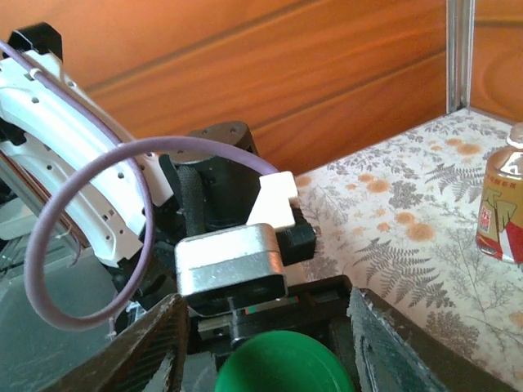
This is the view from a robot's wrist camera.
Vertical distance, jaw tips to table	315 mm.
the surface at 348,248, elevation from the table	0 mm.
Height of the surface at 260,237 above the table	313 mm.
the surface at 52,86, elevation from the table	375 mm.
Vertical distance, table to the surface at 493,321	0 mm.
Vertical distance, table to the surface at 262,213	309 mm.
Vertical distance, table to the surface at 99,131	332 mm.
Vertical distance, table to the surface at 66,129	343 mm.
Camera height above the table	393 mm.
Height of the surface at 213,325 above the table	256 mm.
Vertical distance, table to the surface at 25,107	369 mm.
